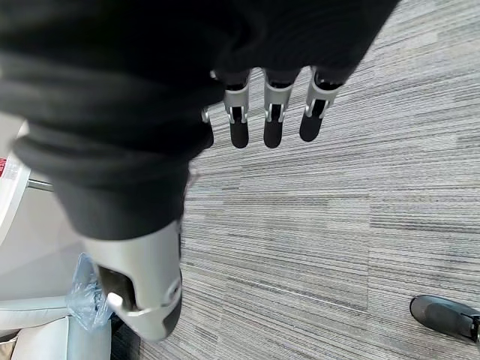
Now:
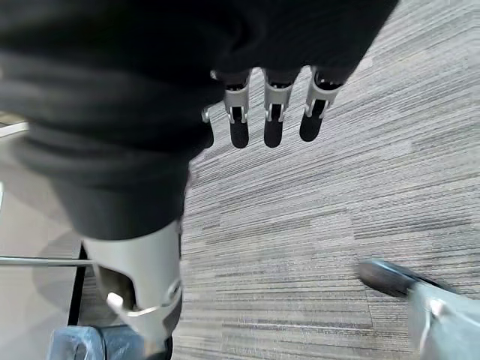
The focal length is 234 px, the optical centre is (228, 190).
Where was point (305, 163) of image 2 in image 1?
[336, 140]
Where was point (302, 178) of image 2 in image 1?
[330, 156]
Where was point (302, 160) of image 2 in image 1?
[333, 137]
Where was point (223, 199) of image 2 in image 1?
[245, 164]
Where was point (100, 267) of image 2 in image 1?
on the gripper
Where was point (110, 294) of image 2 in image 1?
on the gripper
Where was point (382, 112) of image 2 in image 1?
[434, 98]
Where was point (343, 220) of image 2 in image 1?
[363, 206]
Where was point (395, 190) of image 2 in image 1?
[426, 186]
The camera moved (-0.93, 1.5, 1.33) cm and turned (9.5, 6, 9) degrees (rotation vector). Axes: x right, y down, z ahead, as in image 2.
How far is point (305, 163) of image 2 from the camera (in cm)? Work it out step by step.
Same point in image 1: (336, 140)
Lens distortion: small
Without the rotation = (336, 140) rotated by (-9.5, -6, -9) degrees = (300, 167)
Parallax in x = 300 - 305 = -5 px, too small to triangulate
Estimated depth ≈ 71.3 cm
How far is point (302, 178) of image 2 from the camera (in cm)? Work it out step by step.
Same point in image 1: (330, 156)
Lens distortion: small
Without the rotation = (330, 156) rotated by (-9.5, -6, -9) degrees = (298, 183)
Parallax in y = 183 - 178 = 5 px, too small to triangulate
Estimated depth ≈ 70.7 cm
